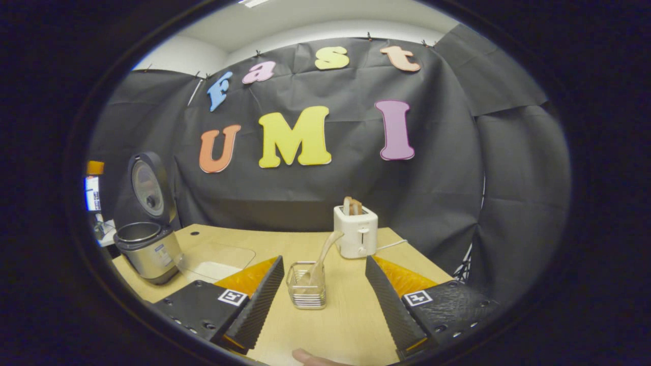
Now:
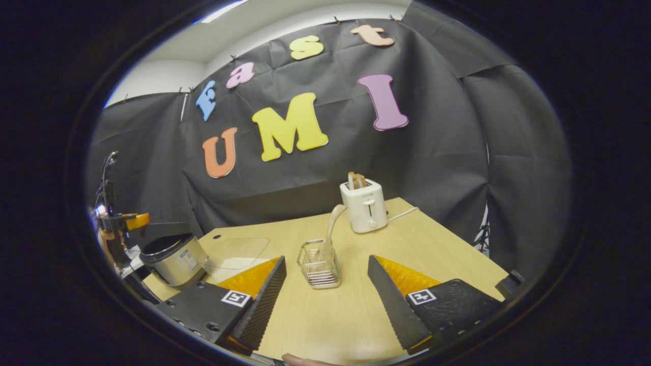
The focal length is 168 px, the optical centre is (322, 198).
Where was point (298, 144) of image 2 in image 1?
[300, 157]
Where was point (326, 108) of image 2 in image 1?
[337, 126]
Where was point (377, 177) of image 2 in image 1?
[371, 205]
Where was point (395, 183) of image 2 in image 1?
[387, 213]
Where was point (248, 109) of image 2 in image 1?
[257, 109]
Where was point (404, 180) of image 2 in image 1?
[396, 212]
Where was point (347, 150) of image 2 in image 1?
[348, 174]
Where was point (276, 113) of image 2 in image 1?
[284, 120]
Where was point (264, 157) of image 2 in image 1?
[262, 163]
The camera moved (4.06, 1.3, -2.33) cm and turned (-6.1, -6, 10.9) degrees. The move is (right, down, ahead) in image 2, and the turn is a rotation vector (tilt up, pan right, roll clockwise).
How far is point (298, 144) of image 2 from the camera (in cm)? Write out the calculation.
Match in image 1: (300, 157)
Lens distortion: too large to triangulate
Estimated depth ≈ 74.2 cm
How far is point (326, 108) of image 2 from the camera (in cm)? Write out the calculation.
Match in image 1: (337, 126)
Lens distortion: too large to triangulate
Estimated depth ≈ 65.8 cm
